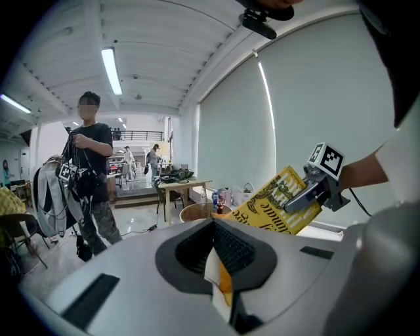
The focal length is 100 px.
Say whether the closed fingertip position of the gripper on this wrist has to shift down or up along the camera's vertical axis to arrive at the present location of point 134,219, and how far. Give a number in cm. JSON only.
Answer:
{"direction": "down", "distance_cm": 87.3}

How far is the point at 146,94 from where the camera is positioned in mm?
1867

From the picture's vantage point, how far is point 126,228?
117.2 centimetres

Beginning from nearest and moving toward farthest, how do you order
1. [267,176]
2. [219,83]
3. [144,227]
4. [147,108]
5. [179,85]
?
[267,176]
[144,227]
[219,83]
[179,85]
[147,108]

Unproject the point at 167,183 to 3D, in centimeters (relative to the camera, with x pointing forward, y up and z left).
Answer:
(129.8, -18.9, 61.8)

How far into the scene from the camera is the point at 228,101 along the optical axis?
1.392m

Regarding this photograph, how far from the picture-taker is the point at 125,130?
3225 mm

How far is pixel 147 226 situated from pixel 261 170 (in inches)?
74.56

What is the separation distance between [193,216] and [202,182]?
497 mm

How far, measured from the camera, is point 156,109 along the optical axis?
248.0 cm

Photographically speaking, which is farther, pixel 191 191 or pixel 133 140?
pixel 133 140

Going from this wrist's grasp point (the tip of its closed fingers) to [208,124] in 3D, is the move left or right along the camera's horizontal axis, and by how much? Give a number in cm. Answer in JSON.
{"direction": "left", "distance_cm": 9.0}

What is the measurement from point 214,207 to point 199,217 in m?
0.307

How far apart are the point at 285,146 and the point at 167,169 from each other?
347.5cm

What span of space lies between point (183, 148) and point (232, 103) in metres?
1.815

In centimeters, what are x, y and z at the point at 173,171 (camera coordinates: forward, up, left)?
(165.1, -3.2, 67.1)

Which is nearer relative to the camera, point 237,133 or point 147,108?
point 237,133

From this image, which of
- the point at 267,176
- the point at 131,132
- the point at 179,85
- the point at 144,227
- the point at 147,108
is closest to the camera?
the point at 267,176

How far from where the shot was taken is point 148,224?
138.1 cm

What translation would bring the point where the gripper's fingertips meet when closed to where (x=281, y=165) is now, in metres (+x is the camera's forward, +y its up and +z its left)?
(0.724, 0.092, -0.650)

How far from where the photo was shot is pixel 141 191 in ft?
8.213

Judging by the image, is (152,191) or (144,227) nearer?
(144,227)

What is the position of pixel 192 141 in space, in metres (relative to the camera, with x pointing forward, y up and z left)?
(2.212, 0.652, 0.455)

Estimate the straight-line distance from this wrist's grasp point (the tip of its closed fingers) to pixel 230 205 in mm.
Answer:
1322

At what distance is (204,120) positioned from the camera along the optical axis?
6.578 ft

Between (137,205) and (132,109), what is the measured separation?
2.661 m

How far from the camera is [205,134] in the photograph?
198.9cm
